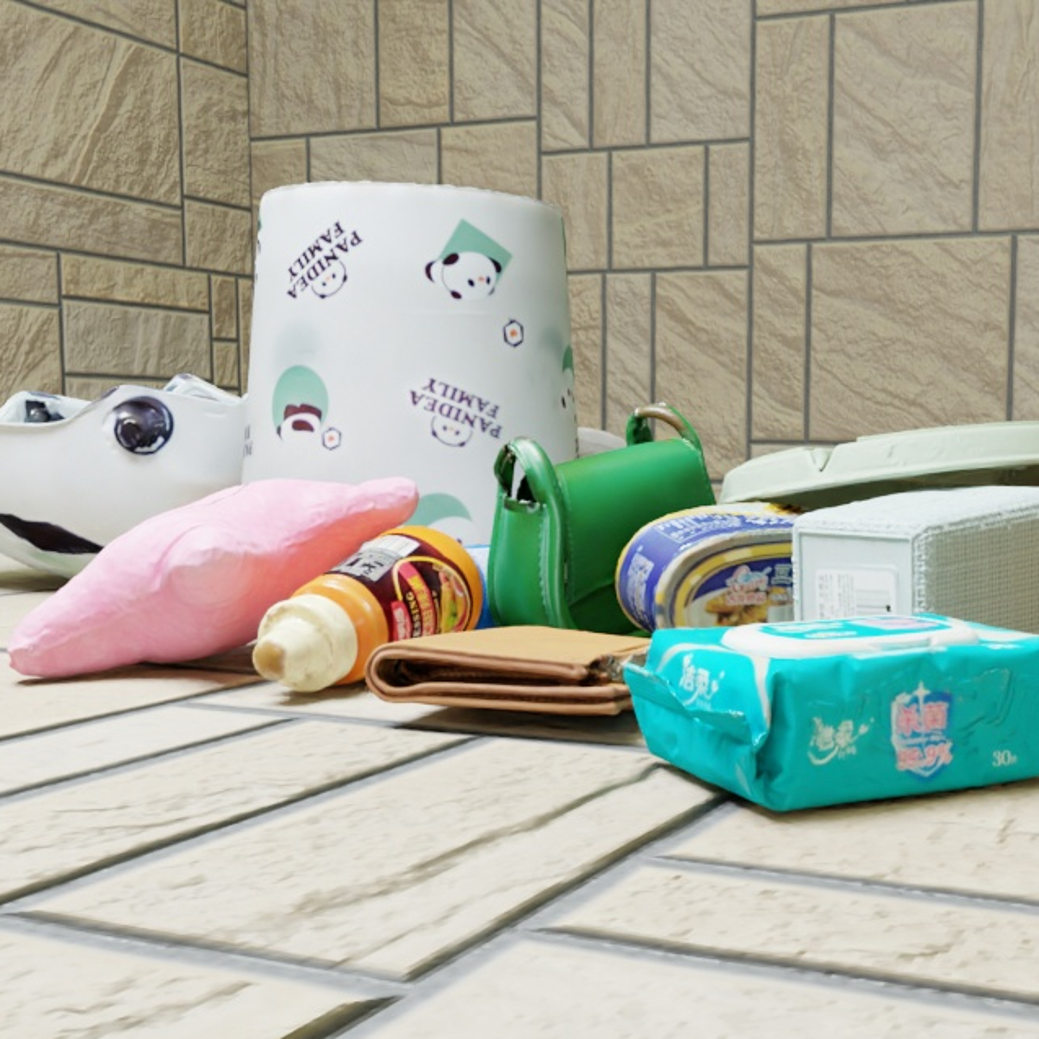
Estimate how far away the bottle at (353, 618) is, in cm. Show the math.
Opposite edges: (252, 665), (476, 561)
Actual span ≈ 11.3 cm
Span in the image = sqrt((476 - 252)^2 + (665 - 561)^2) = 247 px
Focal length ≈ 1500 px
Depth = focal length * actual span / span in the image = 1500 * 11.3 / 247 = 68.6 cm
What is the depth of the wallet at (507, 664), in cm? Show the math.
Opposite edges: (366, 668), (628, 687)
Actual span ≈ 10.9 cm
Span in the image = sqrt((628 - 366)^2 + (687 - 668)^2) = 263 px
Depth = focal length * actual span / span in the image = 1500 * 10.9 / 263 = 62.2 cm
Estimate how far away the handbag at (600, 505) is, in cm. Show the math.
Opposite edges: (634, 412), (634, 631)
Actual span ≈ 11.4 cm
Span in the image = 631 - 412 = 219 px
Depth = focal length * actual span / span in the image = 1500 * 11.4 / 219 = 78.1 cm
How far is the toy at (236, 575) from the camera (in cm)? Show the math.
Opposite edges: (8, 655), (418, 494)
Actual span ≈ 21.6 cm
Span in the image = sqrt((418 - 8)^2 + (655 - 494)^2) = 440 px
Depth = focal length * actual span / span in the image = 1500 * 21.6 / 440 = 73.6 cm
